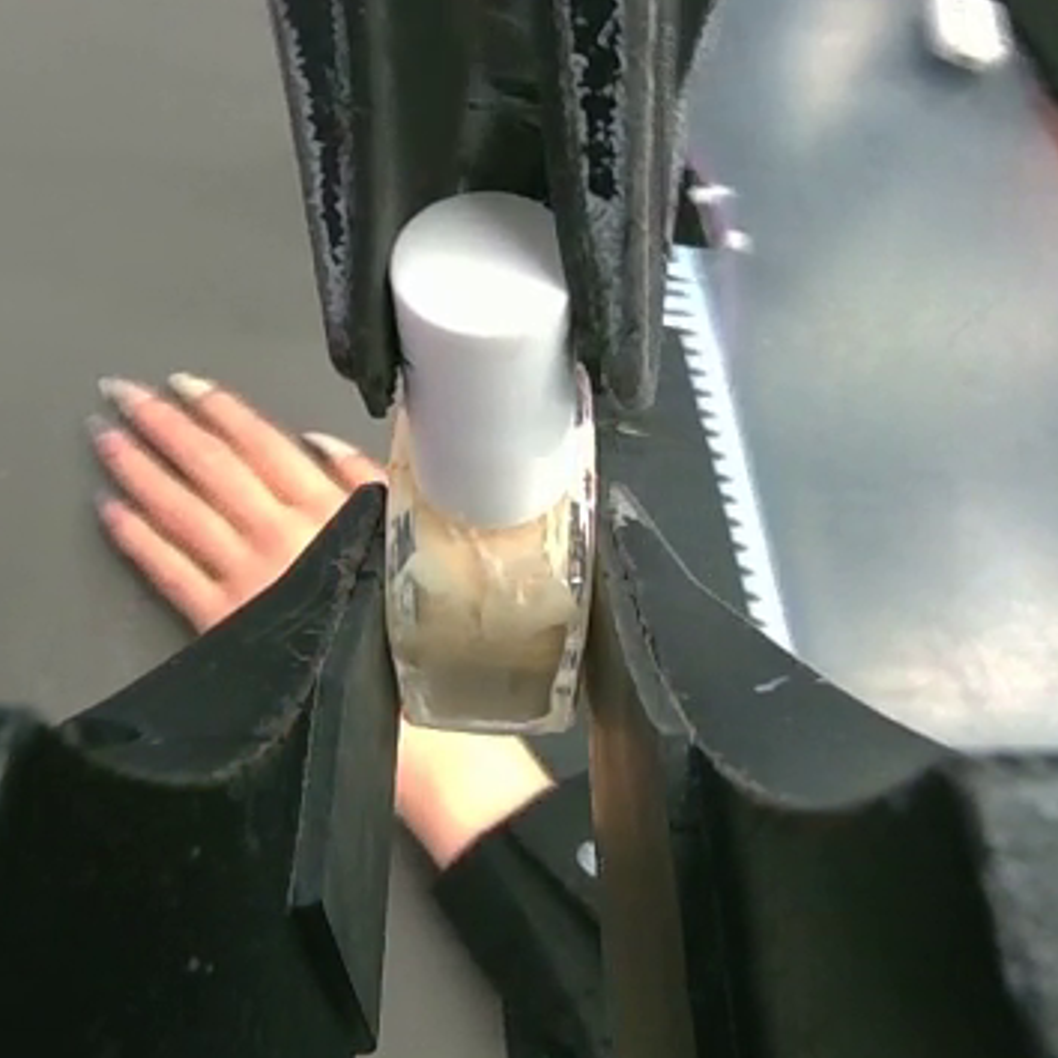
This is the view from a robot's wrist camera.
Question: To grasp the cap, what opening width is needed?
Answer: 0.6 inches

Question: Need depth of the small nail polish bottle from the camera.
(a) 4.0 inches
(b) 8.5 inches
(c) 1.9 inches
Answer: (a)

Question: i wonder if the small nail polish bottle is wider than 0.4 inches
(a) No
(b) Yes
Answer: (b)

Question: Report the depth value at the cap.
(a) 5.9 inches
(b) 15.0 inches
(c) 9.4 inches
(d) 3.7 inches
Answer: (d)

Question: What is the true 3D distance from the small nail polish bottle @ [491, 428] to the cap @ [479, 288]?
Answer: 0.6 inches

